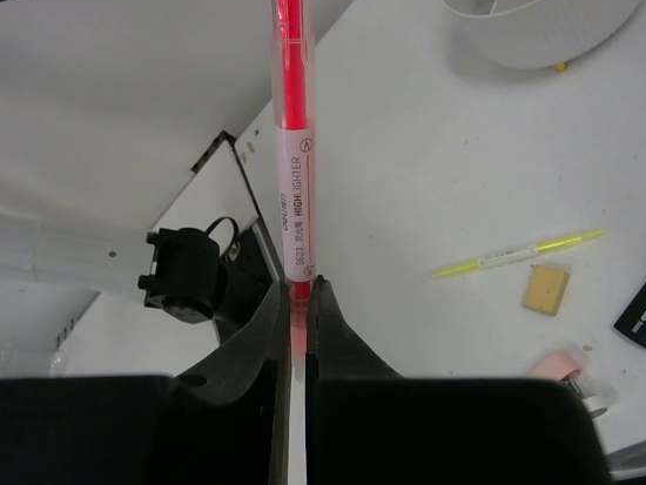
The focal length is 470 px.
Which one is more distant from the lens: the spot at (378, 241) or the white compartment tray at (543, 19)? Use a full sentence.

Of the spot at (378, 241) and the white compartment tray at (543, 19), the more remote from the camera is the spot at (378, 241).

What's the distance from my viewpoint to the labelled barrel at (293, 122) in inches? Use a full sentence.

The scene depth at the labelled barrel at (293, 122) is 4.4 inches.

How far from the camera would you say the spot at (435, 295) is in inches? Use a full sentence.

The scene depth at the spot at (435, 295) is 15.9 inches.

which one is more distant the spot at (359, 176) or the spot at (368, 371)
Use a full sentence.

Comparing how far the spot at (359, 176) and the spot at (368, 371) are from the camera, the farther is the spot at (359, 176).

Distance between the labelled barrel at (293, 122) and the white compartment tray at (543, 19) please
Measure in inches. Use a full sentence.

The estimated distance from the white compartment tray at (543, 19) to the labelled barrel at (293, 122) is 11.9 inches.

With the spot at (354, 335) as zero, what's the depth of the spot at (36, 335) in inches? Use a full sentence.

Depth-wise, the spot at (36, 335) exceeds the spot at (354, 335) by 33.6 inches.

